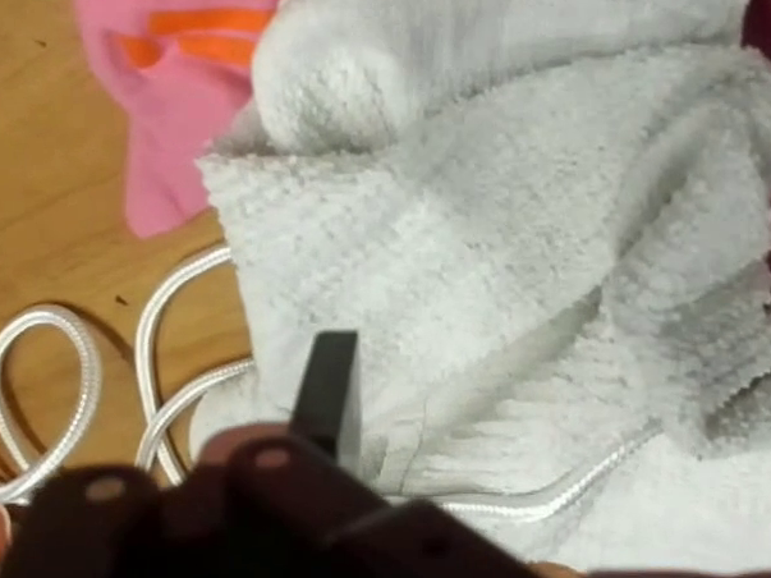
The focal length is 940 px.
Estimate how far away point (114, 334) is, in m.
0.342
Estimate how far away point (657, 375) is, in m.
0.179
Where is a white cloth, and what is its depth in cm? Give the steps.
Position in the image: (492, 169)
Opposite edges: (224, 228), (770, 249)
Size in the image = sqrt((770 - 224)^2 + (249 - 228)^2) = 546 px
True size ≈ 11.6 cm
Depth = focal length * true size / size in the image = 940 * 11.6 / 546 = 20.0 cm
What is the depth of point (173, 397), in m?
0.351
